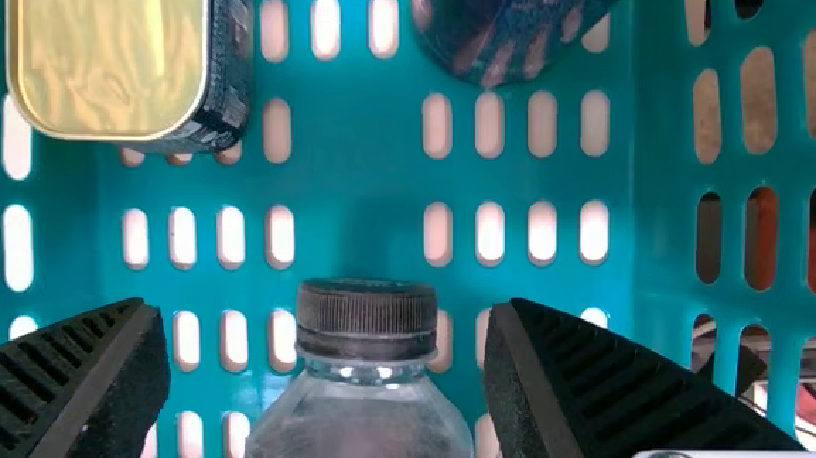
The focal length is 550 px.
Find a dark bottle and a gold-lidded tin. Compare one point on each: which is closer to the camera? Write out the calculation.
Dark bottle: at (499, 0), depth ≈ 12.3 cm
Gold-lidded tin: at (129, 50), depth ≈ 14.8 cm
Comparison: 12.3 < 14.8
Closer: dark bottle
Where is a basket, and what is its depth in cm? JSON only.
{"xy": [412, 174], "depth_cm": 19.5}
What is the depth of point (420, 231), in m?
0.196
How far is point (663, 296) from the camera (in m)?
0.174
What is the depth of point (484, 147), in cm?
19.2
